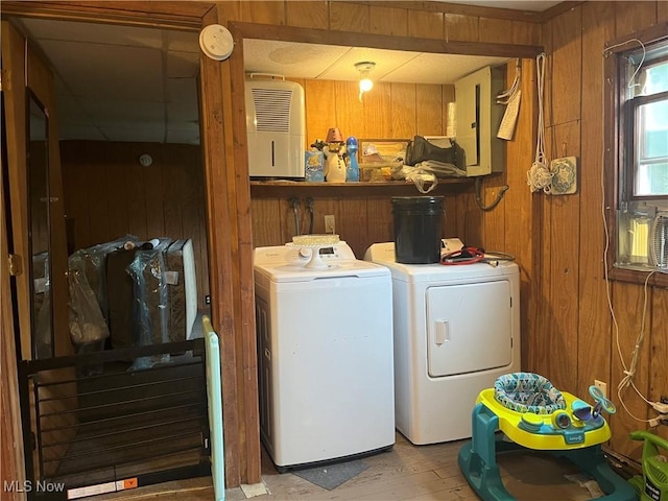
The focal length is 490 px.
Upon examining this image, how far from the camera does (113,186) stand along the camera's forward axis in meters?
5.71

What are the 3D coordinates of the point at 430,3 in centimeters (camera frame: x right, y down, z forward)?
(46, -117, 234)

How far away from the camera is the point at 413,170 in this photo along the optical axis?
9.59 feet

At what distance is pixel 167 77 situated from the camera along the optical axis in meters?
3.19

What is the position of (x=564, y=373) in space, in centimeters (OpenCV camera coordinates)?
(119, 63, 256)

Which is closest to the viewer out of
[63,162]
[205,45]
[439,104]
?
[205,45]

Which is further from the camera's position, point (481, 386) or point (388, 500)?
point (481, 386)

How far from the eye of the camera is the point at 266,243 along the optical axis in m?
2.96

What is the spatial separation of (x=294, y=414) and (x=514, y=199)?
165cm

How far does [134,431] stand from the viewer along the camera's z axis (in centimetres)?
280

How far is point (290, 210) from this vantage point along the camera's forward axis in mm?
3002

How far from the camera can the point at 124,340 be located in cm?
370

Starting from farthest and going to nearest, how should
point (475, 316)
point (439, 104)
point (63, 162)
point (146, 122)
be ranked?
point (63, 162)
point (146, 122)
point (439, 104)
point (475, 316)

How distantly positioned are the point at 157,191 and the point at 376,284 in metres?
4.26

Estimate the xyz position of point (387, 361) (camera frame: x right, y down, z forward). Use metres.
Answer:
(0.27, 0.55, 2.44)

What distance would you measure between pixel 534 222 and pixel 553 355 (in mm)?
710

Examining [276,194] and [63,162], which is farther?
[63,162]

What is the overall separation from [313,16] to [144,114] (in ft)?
8.58

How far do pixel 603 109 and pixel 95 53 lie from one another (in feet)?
8.37

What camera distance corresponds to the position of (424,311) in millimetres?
2473

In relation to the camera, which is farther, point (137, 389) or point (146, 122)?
point (146, 122)

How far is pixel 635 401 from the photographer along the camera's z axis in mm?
2172

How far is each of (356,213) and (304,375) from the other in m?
1.21
